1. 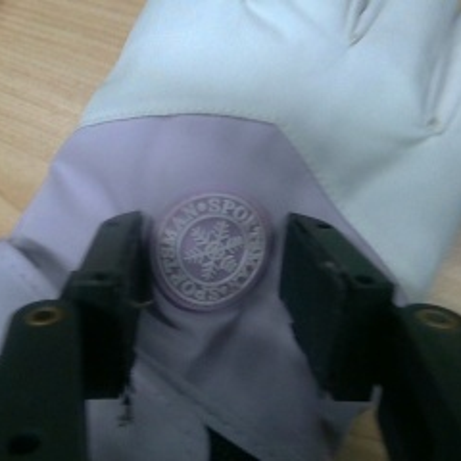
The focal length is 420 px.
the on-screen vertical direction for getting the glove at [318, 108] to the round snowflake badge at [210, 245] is down
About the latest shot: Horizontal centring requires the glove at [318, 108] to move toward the left.
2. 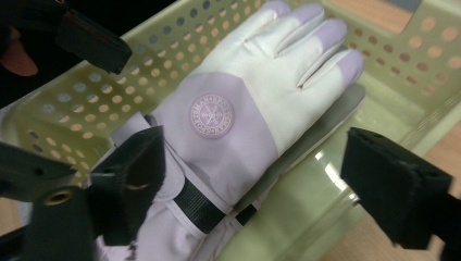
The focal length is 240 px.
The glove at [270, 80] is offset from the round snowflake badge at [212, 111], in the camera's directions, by 3.9 centimetres right, 2.2 centimetres up and 0.6 centimetres forward.
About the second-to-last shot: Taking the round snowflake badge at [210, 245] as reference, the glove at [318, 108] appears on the right side in the photo.
